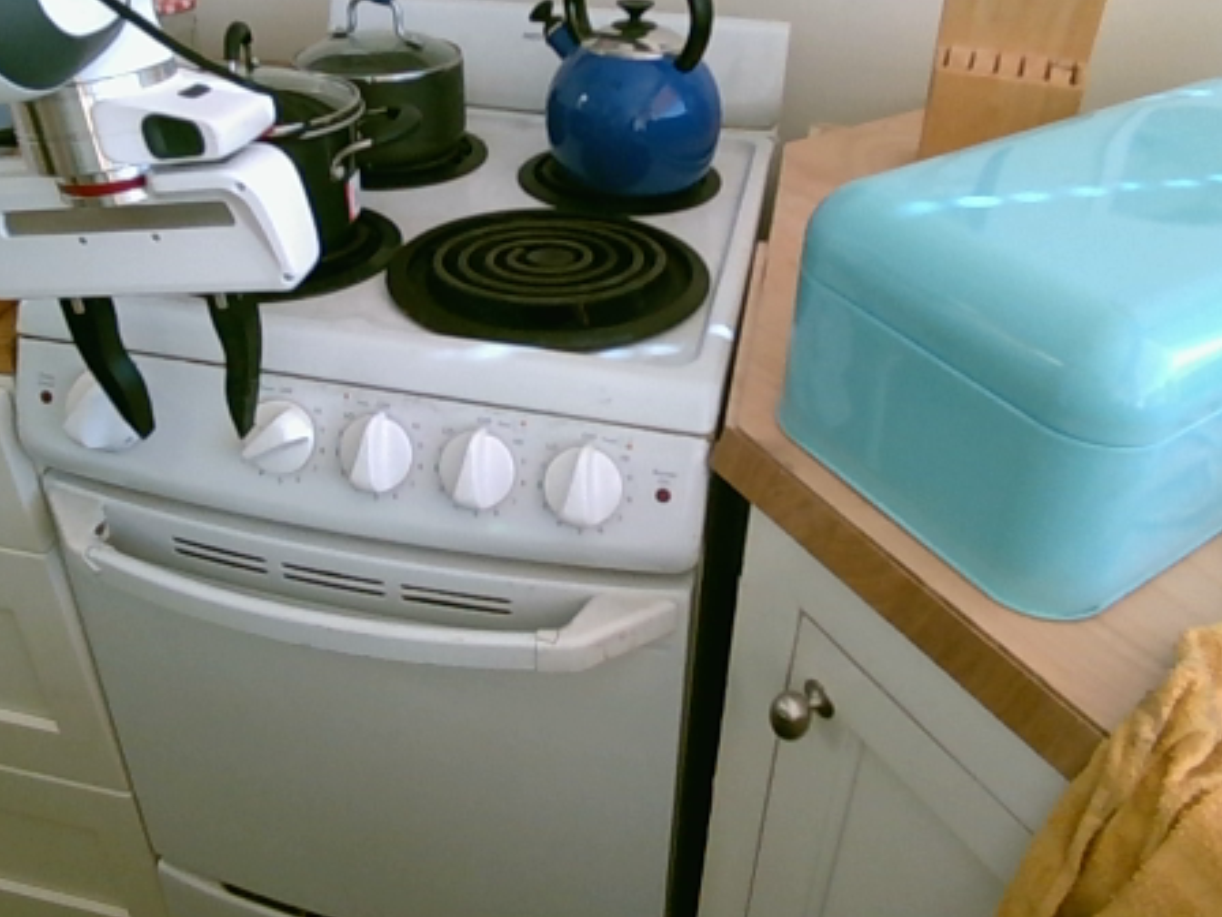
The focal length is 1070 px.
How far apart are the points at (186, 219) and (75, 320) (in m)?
0.109
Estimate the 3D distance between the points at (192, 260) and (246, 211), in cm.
4.8
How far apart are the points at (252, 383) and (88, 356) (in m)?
0.100
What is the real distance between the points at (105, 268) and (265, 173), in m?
0.117
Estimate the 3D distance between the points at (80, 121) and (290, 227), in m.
0.113
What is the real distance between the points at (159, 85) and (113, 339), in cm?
16.7
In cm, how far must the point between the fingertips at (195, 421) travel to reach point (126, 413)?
4.0
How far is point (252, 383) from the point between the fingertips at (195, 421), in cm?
5.7
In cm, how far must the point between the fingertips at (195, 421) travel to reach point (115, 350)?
6.2
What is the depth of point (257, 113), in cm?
56.2
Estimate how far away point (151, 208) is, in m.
0.576
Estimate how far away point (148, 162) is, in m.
0.543
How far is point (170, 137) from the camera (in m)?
0.537
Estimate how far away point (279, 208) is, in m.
0.560
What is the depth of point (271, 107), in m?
0.578
